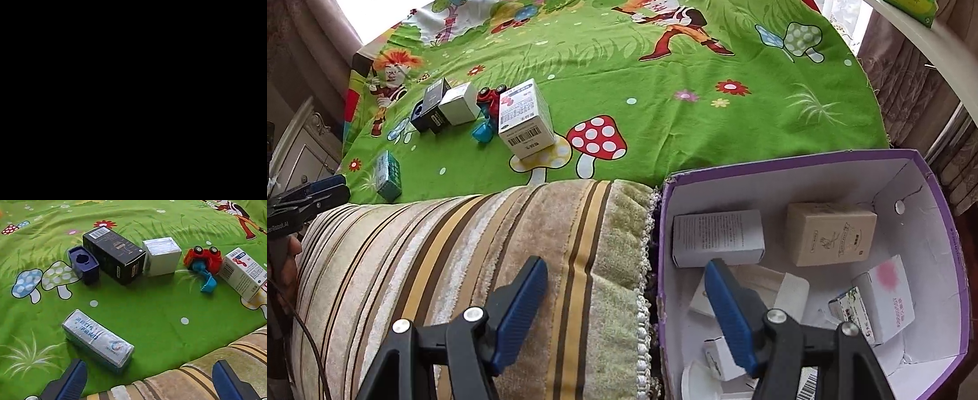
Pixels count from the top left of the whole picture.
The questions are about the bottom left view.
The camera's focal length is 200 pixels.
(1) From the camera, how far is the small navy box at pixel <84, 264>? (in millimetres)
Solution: 235
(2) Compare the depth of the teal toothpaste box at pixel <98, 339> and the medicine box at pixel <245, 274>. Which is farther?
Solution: medicine box
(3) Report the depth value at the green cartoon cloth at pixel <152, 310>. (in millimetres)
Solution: 239
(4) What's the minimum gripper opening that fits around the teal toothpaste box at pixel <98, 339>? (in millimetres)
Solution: 27
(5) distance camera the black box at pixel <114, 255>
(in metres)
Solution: 0.229
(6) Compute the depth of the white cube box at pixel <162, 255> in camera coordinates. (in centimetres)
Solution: 24.0
